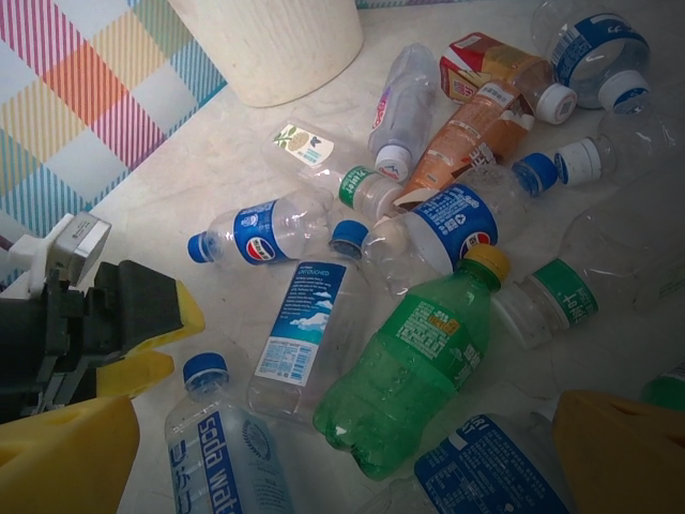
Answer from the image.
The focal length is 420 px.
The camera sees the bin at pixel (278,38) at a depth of 20.9 inches.
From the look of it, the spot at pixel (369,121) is 19.7 inches from the camera.
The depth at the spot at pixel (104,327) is 9.5 inches.
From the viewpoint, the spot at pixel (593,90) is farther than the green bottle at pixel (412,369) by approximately 4.5 inches.
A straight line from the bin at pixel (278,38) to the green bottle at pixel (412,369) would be 18.4 inches long.
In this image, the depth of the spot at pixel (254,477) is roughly 9.5 inches.
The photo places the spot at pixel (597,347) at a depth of 10.1 inches.
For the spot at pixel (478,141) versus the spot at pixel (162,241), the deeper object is the spot at pixel (162,241).
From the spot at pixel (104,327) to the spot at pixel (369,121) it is 14.6 inches.
